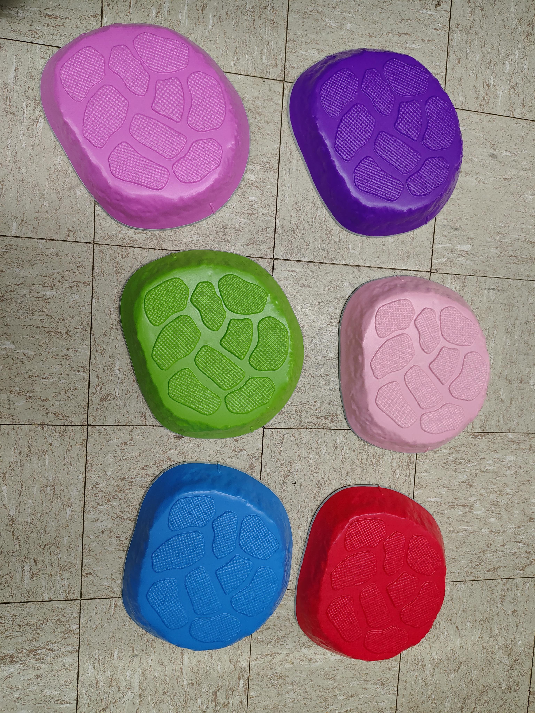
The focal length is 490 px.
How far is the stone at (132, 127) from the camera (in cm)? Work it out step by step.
Opposite edges: (50, 127), (249, 127)
True span ≈ 31.9 cm
Span in the image = 249 - 50 = 199 px
Distance = focal length × true span / span in the image = 490 × 31.9 / 199 = 78.5 cm
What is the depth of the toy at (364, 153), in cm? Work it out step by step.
Opposite edges: (375, 50), (375, 235)
True span ≈ 32.8 cm
Span in the image = 235 - 50 = 185 px
Distance = focal length × true span / span in the image = 490 × 32.8 / 185 = 86.9 cm
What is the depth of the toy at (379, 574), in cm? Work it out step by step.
Opposite edges: (370, 486), (370, 661)
True span ≈ 33.1 cm
Span in the image = 661 - 486 = 175 px
Distance = focal length × true span / span in the image = 490 × 33.1 / 175 = 92.7 cm
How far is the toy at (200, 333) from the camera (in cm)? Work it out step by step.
Opposite edges: (211, 250), (211, 438)
True span ≈ 32.1 cm
Span in the image = 438 - 250 = 188 px
Distance = focal length × true span / span in the image = 490 × 32.1 / 188 = 83.7 cm
